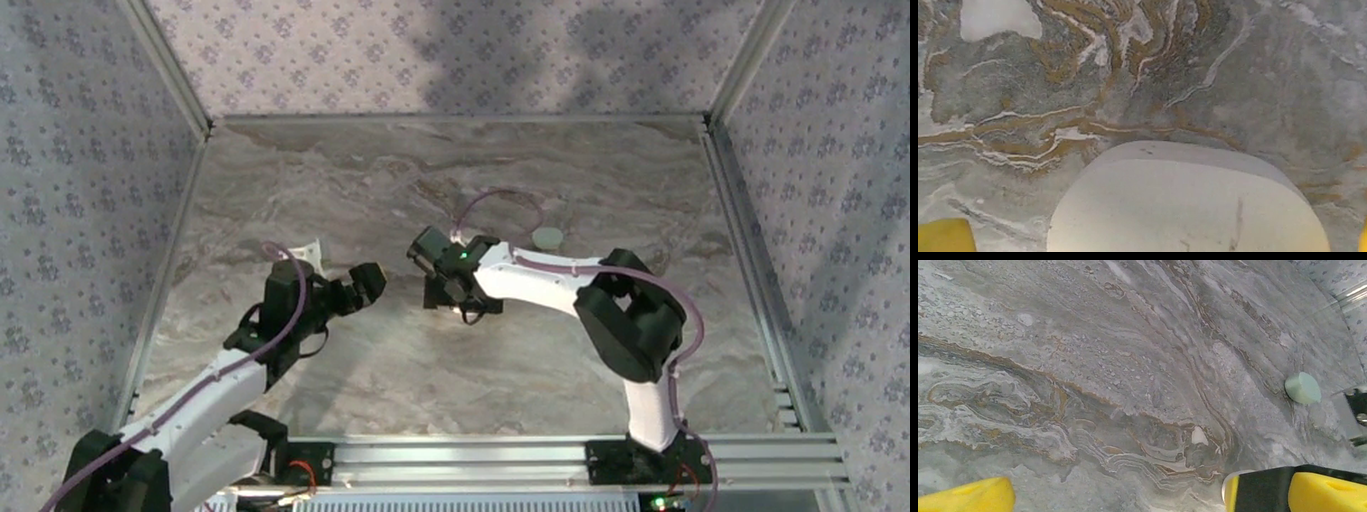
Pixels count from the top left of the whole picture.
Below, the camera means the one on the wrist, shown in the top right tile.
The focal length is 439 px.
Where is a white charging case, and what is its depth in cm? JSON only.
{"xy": [1190, 251], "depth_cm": 8.8}
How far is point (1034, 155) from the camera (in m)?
0.116
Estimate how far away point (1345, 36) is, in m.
0.108
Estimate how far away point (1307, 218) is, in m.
0.093
